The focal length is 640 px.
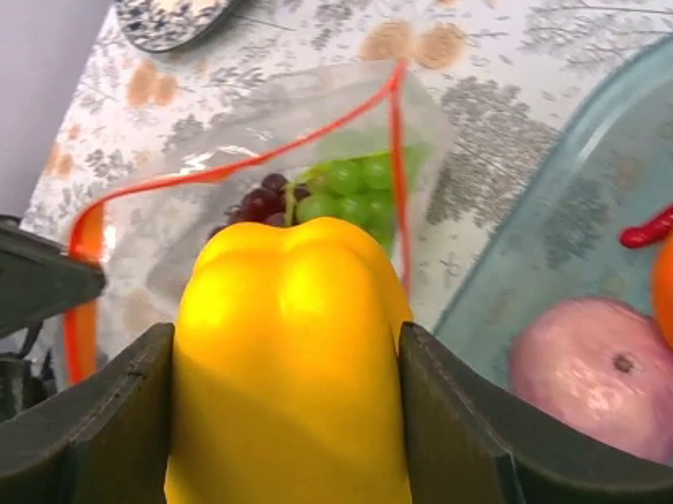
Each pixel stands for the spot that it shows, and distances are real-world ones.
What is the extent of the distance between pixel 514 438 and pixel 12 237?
0.20 metres

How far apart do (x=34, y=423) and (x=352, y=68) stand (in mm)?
392

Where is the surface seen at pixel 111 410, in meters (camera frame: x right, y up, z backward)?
(-0.033, -0.024, -0.092)

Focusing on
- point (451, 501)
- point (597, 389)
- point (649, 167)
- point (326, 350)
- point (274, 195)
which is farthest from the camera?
point (274, 195)

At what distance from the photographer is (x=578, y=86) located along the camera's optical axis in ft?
1.14

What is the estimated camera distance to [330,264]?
0.442 feet

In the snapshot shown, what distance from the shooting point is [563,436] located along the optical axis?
8.6 cm

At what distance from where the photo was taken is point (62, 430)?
0.271ft

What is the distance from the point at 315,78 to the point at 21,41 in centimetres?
38.8

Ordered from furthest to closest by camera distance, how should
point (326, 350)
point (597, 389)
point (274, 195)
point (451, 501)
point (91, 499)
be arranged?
point (274, 195)
point (597, 389)
point (326, 350)
point (451, 501)
point (91, 499)

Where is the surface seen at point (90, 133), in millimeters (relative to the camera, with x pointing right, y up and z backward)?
(-255, 122, -644)

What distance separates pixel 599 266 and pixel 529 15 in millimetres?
151

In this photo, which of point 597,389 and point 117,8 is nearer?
point 597,389

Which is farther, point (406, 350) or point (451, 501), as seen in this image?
point (406, 350)

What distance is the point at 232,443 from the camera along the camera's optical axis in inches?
4.94

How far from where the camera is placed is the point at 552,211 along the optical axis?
0.34 m

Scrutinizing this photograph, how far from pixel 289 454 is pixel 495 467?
56 millimetres

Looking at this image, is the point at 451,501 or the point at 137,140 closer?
the point at 451,501

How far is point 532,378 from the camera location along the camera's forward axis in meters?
0.27

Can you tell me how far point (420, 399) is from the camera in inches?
4.88

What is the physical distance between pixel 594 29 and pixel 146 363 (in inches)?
12.62

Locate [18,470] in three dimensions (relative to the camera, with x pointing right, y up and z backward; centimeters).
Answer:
(-3.3, -2.3, -6.3)

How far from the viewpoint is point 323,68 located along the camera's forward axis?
461mm
